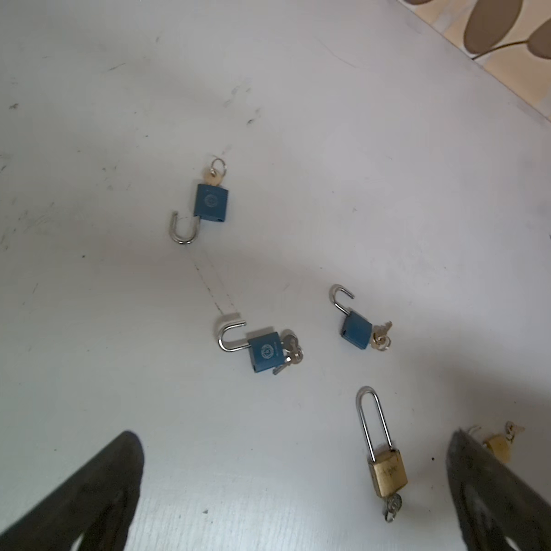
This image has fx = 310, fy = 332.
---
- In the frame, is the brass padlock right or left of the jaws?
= right
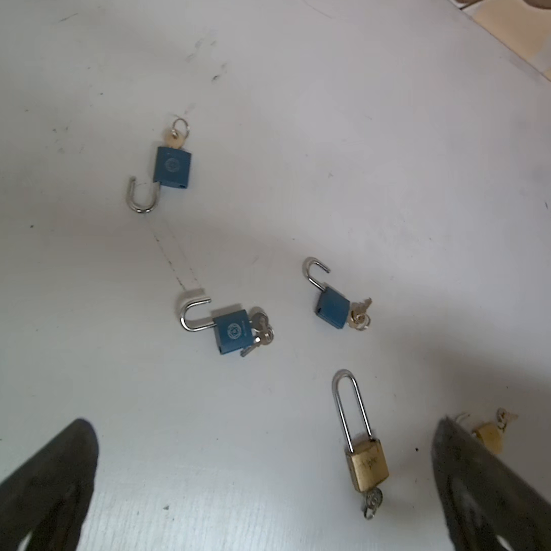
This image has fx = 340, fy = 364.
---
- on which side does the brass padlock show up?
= right
